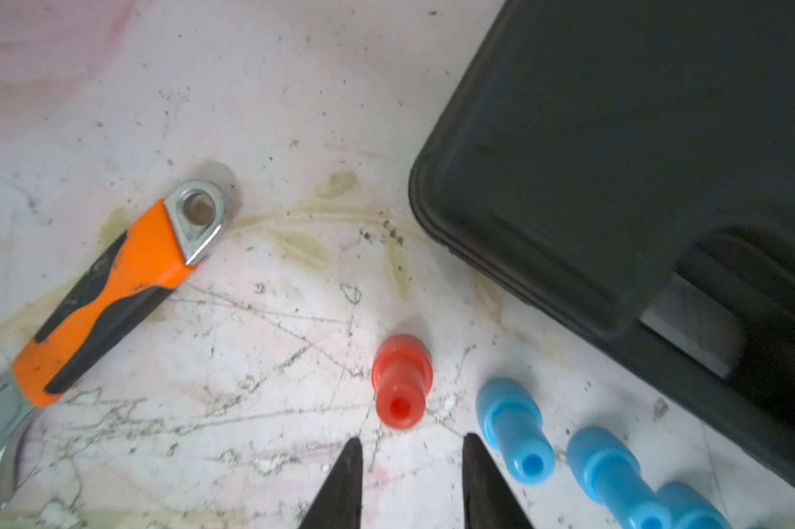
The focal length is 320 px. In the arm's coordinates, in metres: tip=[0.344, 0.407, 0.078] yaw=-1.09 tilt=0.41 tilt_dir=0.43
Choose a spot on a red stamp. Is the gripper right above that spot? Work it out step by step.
Red stamp: at (401, 383)
Going straight down, the gripper lands at: (409, 422)
Offset right in the picture ≈ -0.003 m
Offset up in the picture ≈ 0.012 m
Picture right, in the arm's axes = (cos(yaw), sin(yaw)) = (cos(-1.09), sin(-1.09)) = (0.462, -0.887)
Picture up, in the arm's axes = (-sin(yaw), cos(yaw)) = (0.887, 0.462)
Move = offset right * picture right + offset up * picture up = -0.003 * (0.462, -0.887) + 0.012 * (0.887, 0.462) = (0.009, 0.008) m
Target = tip + move = (0.344, 0.407) + (0.009, 0.008) = (0.353, 0.415) m
Distance to move = sqrt(0.009^2 + 0.008^2) = 0.012 m
Lined up (within 0.02 m)? 0.012 < 0.02, so yes
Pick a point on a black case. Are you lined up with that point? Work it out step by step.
Black case: at (627, 137)
Going straight down, the gripper lands at: (409, 422)
Offset right in the picture ≈ 0.050 m
Offset up in the picture ≈ 0.081 m
Picture right, in the arm's axes = (cos(yaw), sin(yaw)) = (cos(-1.09), sin(-1.09)) = (0.462, -0.887)
Picture up, in the arm's axes = (-sin(yaw), cos(yaw)) = (0.887, 0.462)
Move = offset right * picture right + offset up * picture up = 0.050 * (0.462, -0.887) + 0.081 * (0.887, 0.462) = (0.095, -0.007) m
Target = tip + move = (0.344, 0.407) + (0.095, -0.007) = (0.439, 0.400) m
Distance to move = sqrt(0.095^2 + (-0.007)^2) = 0.095 m
Lined up (within 0.02 m)? 0.095 >= 0.02, so no
